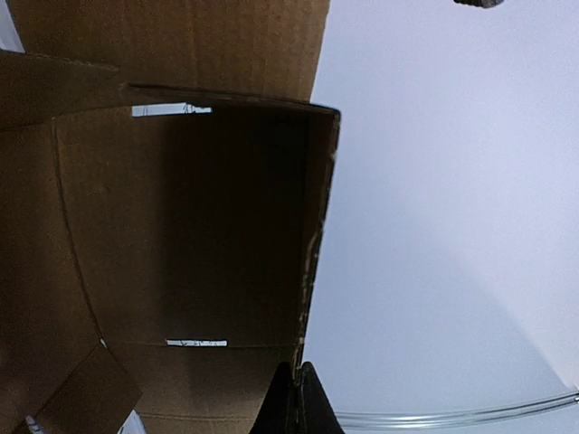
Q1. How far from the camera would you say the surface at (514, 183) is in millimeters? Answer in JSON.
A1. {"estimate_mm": 505}

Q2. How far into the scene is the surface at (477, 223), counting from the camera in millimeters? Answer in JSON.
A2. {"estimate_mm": 528}

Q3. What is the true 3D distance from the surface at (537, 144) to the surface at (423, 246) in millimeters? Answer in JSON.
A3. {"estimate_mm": 336}

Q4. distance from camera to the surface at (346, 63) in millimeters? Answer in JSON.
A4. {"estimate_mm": 516}

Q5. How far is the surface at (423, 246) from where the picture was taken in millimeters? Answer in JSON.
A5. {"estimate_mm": 547}

